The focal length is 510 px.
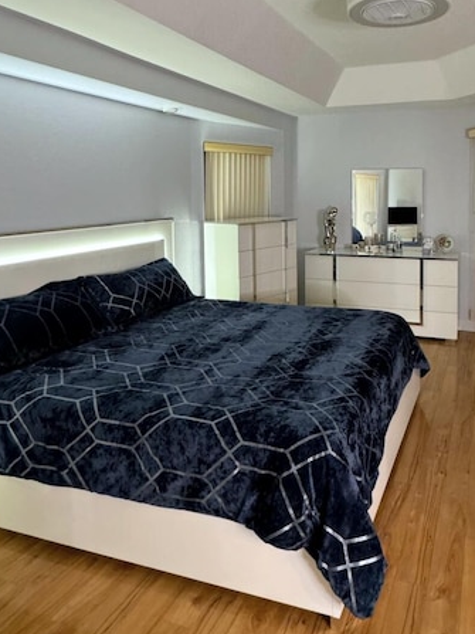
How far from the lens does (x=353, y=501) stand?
1.81 metres

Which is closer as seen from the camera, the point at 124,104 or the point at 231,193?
the point at 124,104

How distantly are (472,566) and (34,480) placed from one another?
1769mm

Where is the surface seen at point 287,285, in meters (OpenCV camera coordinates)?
(0.52, -0.34, 5.08)

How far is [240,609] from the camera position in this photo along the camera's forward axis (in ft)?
6.78

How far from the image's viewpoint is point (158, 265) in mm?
3832

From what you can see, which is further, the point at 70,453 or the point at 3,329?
the point at 3,329

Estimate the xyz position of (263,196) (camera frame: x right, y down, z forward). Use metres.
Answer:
(0.28, -1.28, 5.17)

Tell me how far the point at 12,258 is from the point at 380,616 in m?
2.46

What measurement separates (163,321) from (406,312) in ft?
8.01

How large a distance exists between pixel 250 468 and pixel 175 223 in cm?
267

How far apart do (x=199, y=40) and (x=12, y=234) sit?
1.49 meters

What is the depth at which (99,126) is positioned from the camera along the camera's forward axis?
3426 mm

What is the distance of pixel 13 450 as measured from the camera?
2.39 meters

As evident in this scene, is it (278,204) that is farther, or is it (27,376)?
(278,204)

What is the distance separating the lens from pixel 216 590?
217 cm

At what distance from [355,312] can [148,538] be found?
1.76 metres

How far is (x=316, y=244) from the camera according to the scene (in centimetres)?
550

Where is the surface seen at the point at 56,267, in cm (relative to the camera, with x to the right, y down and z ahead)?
(-106, -34, 326)

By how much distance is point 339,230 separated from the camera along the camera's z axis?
5.29m

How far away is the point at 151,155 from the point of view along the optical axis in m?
3.89

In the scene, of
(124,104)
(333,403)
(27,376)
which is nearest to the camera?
(333,403)

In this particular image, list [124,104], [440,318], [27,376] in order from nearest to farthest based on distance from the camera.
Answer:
[27,376] → [124,104] → [440,318]
